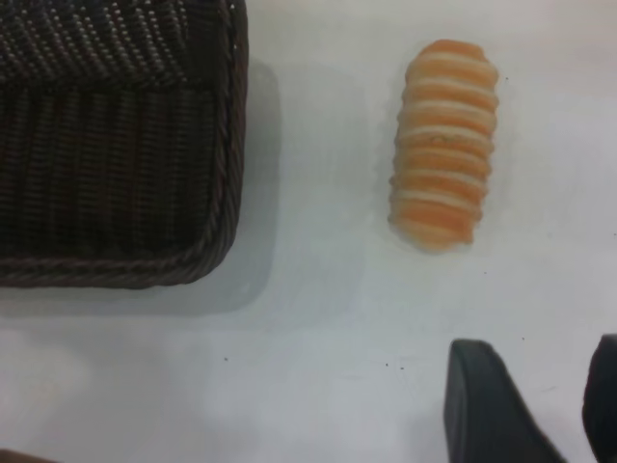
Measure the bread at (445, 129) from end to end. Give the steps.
Physical size ≈ 14.4 cm
Edges: (433, 250), (455, 42)
Size in the image = √((455 - 433)² + (250 - 42)²) = 209 px
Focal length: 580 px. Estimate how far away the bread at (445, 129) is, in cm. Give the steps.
Distance from the camera = focal length × physical size / size in the image = 580 × 14.4 / 209 = 40.0 cm
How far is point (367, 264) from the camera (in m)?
0.397
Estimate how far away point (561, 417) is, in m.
0.355
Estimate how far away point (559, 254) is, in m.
0.385
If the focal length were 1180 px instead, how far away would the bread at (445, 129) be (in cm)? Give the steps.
Distance from the camera = focal length × physical size / size in the image = 1180 × 14.4 / 209 = 81.3 cm
